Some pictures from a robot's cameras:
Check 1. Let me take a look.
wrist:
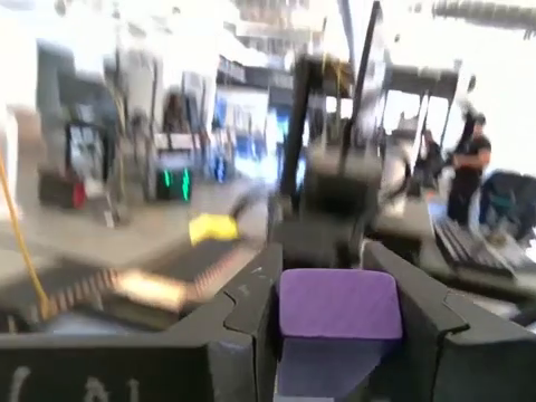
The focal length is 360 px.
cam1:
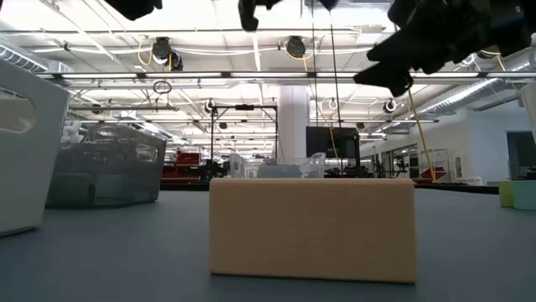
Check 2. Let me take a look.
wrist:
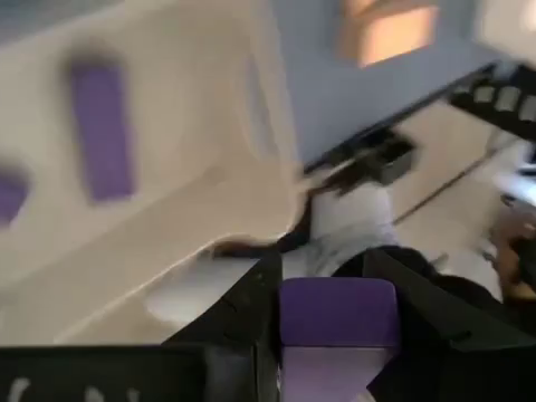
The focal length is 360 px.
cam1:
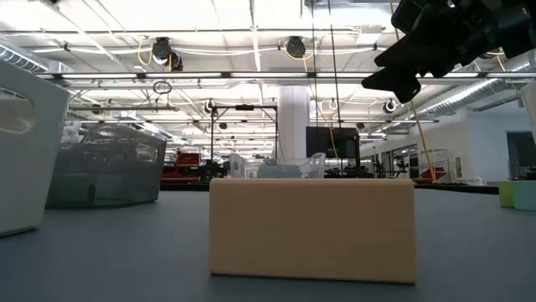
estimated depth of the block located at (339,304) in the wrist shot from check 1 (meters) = 0.07
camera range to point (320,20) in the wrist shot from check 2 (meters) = 0.25
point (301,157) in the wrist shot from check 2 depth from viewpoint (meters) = 0.31
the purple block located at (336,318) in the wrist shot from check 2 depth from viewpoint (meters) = 0.07
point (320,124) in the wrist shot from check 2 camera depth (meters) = 0.30
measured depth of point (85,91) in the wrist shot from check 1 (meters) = 4.03
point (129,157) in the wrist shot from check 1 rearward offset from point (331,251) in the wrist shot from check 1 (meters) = 4.38
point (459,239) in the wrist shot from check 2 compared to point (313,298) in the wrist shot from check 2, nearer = point (313,298) in the wrist shot from check 2
